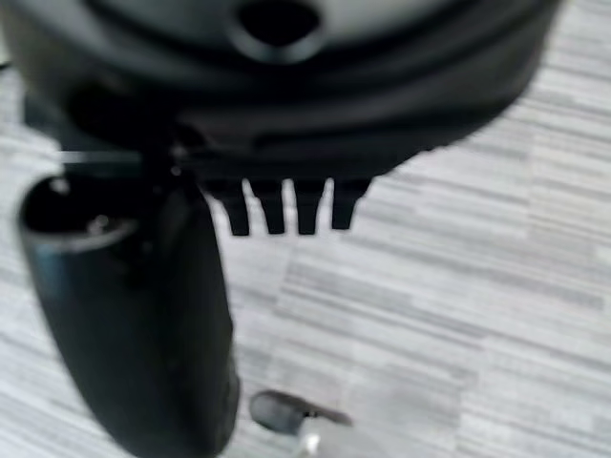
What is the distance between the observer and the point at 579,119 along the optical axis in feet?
2.28

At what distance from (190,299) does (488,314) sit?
2.160 feet

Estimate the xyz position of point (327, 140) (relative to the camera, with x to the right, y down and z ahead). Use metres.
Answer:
(0.005, -0.022, 0.065)

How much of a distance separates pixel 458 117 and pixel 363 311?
22.41 inches

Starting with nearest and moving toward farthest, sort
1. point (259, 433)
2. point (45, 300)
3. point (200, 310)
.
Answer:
point (45, 300)
point (200, 310)
point (259, 433)

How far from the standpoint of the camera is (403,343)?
57.4 centimetres

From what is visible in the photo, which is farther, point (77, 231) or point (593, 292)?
point (593, 292)

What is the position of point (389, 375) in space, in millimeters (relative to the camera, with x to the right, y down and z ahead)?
(166, 265, 559)

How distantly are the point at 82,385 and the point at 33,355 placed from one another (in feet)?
2.72

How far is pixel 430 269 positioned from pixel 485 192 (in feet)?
0.75

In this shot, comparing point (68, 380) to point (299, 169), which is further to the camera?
point (68, 380)

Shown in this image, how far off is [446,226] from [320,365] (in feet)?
1.32

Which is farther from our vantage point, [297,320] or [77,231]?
[297,320]

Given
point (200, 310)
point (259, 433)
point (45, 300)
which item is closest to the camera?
point (45, 300)

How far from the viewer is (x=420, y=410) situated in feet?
1.77

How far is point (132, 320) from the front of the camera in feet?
0.21

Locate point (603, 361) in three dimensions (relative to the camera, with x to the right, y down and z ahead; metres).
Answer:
(0.573, 0.235, 0.541)

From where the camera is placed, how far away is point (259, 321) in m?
0.60

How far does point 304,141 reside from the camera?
6.5cm

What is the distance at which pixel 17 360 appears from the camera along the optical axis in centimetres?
64.4

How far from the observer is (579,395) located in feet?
1.74

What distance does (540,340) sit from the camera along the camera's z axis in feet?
1.84

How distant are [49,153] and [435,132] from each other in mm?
1092
